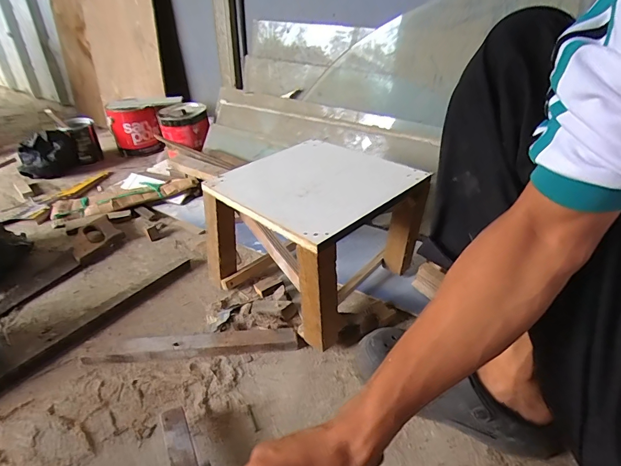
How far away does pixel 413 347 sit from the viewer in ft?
1.036

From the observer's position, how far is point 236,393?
0.567 meters

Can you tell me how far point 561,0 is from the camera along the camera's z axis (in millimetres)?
727

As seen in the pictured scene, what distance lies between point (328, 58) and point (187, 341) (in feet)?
2.745

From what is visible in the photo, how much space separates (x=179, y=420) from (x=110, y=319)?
277 mm

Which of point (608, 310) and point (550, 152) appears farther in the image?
point (608, 310)

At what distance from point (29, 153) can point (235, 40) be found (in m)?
0.681

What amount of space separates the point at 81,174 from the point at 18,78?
39.79 inches

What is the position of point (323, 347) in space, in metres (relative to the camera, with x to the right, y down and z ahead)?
(0.020, 0.181, 0.603)

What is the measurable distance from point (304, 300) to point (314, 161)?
0.915ft

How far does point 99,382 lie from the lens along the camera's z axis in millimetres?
582

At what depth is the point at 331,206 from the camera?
1.950 ft

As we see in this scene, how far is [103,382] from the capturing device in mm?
583

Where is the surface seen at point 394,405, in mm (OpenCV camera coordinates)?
(66, 134, 299)

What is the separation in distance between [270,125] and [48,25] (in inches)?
36.12

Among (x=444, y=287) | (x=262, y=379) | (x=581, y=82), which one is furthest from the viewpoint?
(x=262, y=379)

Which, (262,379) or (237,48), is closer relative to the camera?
(262,379)

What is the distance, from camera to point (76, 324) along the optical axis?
0.654 m

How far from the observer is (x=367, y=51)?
0.980m

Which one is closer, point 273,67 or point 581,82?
point 581,82

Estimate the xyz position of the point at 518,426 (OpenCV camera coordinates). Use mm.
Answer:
(257, 240, 473)

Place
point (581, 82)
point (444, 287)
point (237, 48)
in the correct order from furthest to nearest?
1. point (237, 48)
2. point (444, 287)
3. point (581, 82)

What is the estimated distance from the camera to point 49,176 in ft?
3.577
